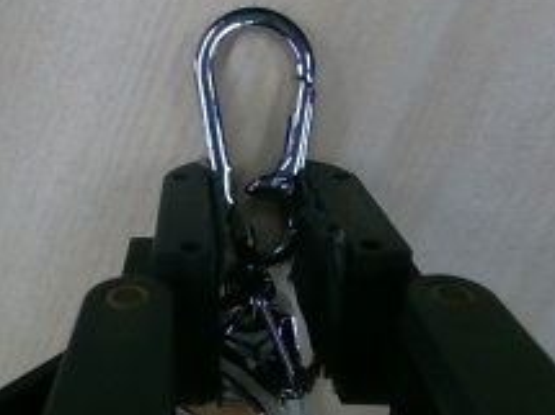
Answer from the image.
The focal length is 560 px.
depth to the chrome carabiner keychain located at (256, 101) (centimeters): 10.6
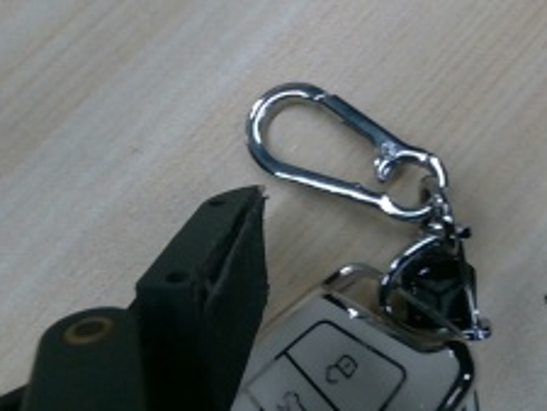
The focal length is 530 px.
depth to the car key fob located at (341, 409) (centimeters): 9.6
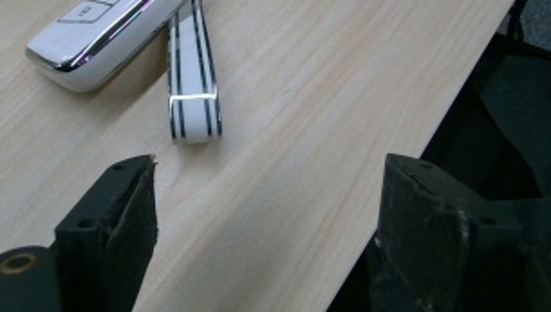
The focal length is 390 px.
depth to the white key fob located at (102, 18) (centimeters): 13.6
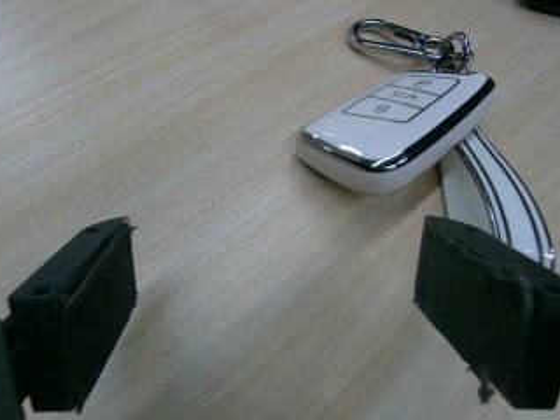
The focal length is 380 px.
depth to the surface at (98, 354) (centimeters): 7.2
